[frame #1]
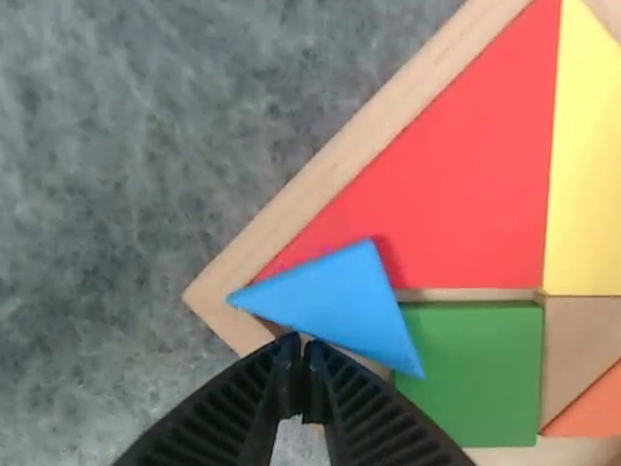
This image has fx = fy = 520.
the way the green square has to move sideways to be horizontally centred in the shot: left.
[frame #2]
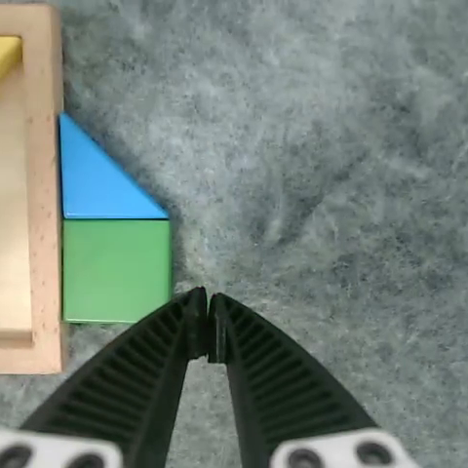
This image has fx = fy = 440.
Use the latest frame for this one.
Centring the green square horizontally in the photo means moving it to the right.
